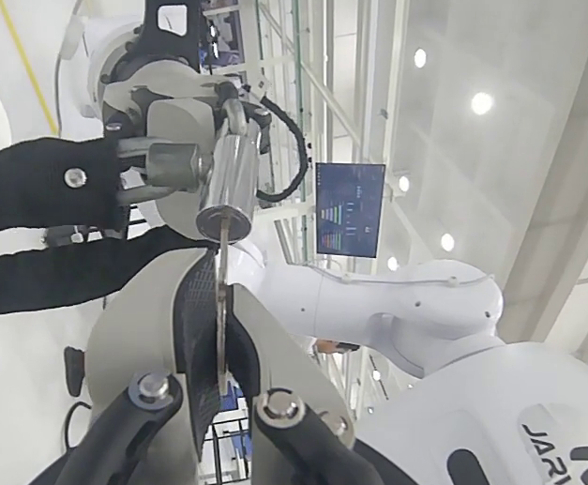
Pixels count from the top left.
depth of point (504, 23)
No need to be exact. Depth: 4.5 metres.
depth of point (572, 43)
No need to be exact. Depth: 4.1 metres.
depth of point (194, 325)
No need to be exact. Depth: 0.1 metres.
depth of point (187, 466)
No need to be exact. Depth: 0.1 metres.
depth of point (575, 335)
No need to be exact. Depth: 5.1 metres.
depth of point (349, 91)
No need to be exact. Depth: 5.9 metres.
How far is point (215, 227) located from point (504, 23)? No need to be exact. Close to 5.1 metres.
